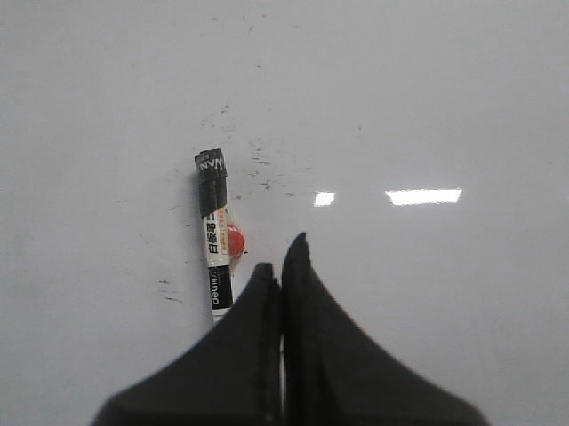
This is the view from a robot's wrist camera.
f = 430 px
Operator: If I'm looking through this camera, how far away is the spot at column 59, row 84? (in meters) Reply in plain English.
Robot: Seen from the camera, the spot at column 59, row 84 lies at a depth of 0.333 meters.
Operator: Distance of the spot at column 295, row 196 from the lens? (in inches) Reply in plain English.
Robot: Looking through the camera, the spot at column 295, row 196 is about 12.7 inches away.
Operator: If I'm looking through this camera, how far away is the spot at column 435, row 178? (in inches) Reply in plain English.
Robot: The distance between the lens and the spot at column 435, row 178 is 12.8 inches.
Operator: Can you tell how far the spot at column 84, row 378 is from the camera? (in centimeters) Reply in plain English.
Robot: From where the picture was taken, the spot at column 84, row 378 is about 31.5 centimeters away.
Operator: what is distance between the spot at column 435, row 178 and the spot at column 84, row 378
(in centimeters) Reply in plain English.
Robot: Going straight from the spot at column 435, row 178 to the spot at column 84, row 378 covers 29.3 centimeters.
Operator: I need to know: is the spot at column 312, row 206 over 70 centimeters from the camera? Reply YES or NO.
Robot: NO.
